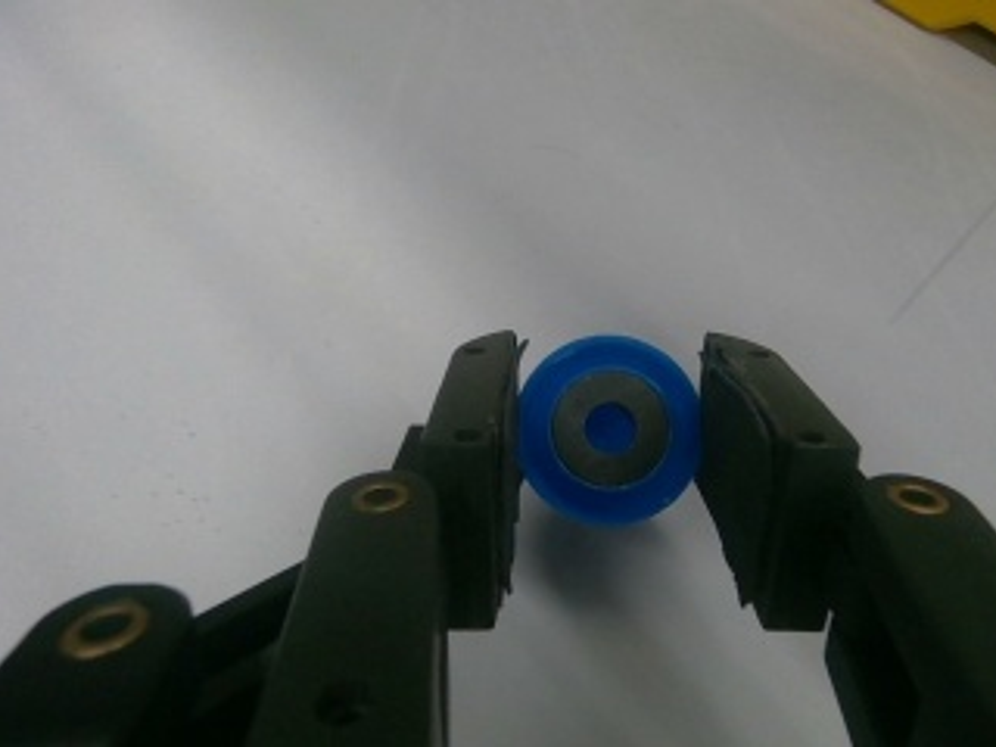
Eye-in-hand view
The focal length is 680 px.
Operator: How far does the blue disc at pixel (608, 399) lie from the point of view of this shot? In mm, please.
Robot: Somewhere near 88 mm.
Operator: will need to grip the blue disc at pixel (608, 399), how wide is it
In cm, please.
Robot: Around 2.3 cm, I'd say.
